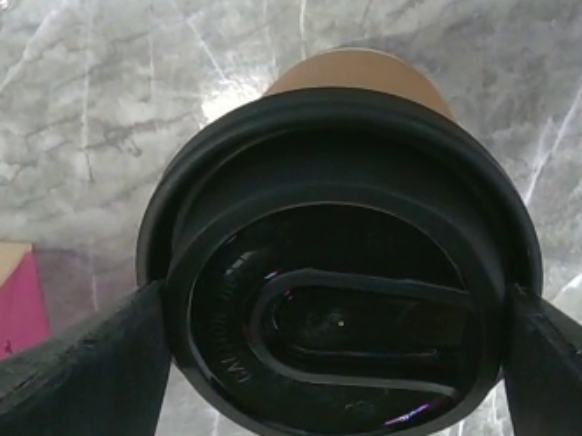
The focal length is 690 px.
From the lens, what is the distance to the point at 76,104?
9.41 inches

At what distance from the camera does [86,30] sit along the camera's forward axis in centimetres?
22.6

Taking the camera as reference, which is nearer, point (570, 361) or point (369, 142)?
point (570, 361)

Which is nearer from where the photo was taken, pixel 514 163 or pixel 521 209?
pixel 521 209

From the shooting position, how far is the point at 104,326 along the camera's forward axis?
0.119 metres

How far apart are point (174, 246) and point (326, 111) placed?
0.044 metres

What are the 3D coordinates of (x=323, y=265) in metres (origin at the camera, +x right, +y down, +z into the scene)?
(0.006, 0.009, 0.135)

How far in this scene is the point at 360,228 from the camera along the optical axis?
13.1 centimetres

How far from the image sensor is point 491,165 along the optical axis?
13.3 centimetres

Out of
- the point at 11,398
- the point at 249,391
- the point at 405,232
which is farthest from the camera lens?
the point at 249,391

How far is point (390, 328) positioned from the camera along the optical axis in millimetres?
140

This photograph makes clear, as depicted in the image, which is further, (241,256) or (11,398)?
(241,256)

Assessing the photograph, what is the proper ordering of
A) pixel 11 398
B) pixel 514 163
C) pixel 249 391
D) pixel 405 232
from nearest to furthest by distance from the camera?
pixel 11 398
pixel 405 232
pixel 249 391
pixel 514 163

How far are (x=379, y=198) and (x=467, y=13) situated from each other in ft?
0.359

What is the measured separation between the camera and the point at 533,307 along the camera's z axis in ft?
0.408

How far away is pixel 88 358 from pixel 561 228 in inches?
7.25

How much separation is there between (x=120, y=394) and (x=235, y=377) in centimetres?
3.4

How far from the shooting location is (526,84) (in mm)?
216

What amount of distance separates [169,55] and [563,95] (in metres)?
0.128

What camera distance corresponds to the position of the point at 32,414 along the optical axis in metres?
0.090

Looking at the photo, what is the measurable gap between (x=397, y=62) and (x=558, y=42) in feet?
0.174

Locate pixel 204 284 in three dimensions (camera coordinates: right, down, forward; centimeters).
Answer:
(-1.7, 1.3, 13.9)

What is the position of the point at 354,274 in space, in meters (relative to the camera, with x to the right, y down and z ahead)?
(0.013, 0.011, 0.134)
